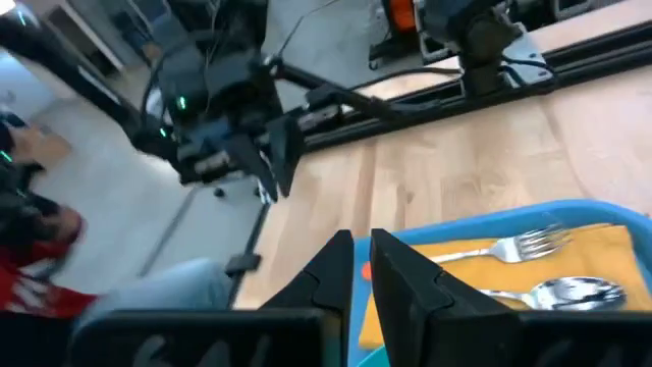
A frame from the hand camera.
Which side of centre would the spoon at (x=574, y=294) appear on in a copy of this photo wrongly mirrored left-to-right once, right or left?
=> left
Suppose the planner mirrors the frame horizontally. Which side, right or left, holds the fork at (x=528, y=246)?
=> left
